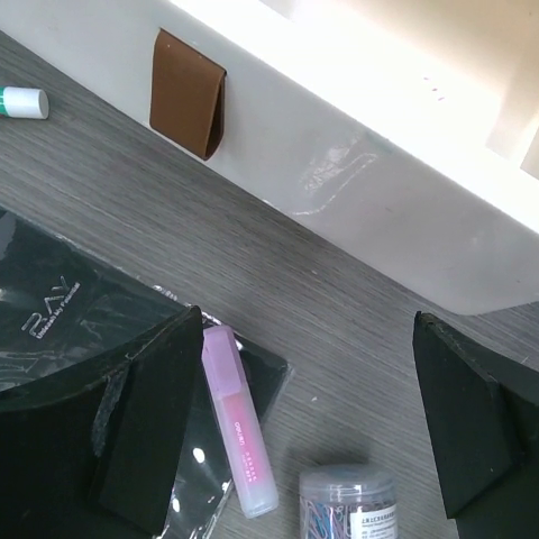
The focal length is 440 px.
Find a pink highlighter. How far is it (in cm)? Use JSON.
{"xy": [229, 390], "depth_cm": 27.5}
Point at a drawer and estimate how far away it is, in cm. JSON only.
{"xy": [466, 143], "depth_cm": 10.8}
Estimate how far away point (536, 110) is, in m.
0.200
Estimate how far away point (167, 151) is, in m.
0.328
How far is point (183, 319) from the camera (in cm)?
13.1
